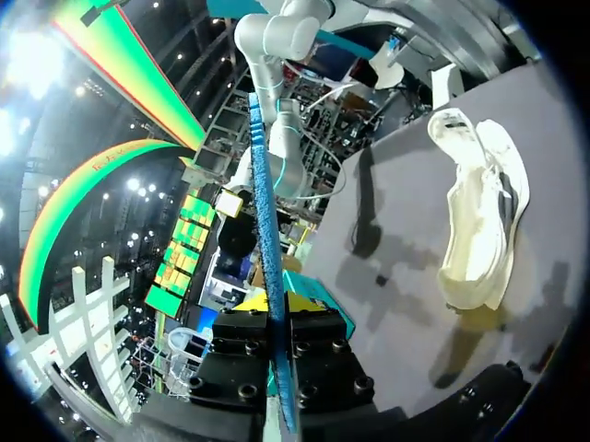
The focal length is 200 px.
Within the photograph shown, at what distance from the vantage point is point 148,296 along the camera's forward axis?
5812mm

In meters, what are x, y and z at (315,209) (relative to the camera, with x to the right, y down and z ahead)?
(0.391, -0.156, 2.780)

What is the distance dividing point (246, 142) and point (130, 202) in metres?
4.645

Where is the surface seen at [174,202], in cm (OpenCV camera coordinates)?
(-431.3, -69.4, 650.6)

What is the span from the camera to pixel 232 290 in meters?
6.531

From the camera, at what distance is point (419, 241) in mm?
329

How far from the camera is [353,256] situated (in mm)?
574

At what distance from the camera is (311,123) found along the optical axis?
255.2 cm

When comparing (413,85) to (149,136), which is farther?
(149,136)

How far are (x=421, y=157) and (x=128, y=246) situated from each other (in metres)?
7.310

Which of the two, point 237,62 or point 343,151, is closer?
point 343,151

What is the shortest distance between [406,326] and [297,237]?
4007 millimetres

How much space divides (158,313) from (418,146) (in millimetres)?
8522

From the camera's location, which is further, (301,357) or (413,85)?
(413,85)

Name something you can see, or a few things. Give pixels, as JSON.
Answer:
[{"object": "insole", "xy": [263, 221]}]

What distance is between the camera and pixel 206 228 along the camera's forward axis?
255.42 inches

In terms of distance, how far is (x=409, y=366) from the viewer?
8.23 inches

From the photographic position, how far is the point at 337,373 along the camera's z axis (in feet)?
0.174
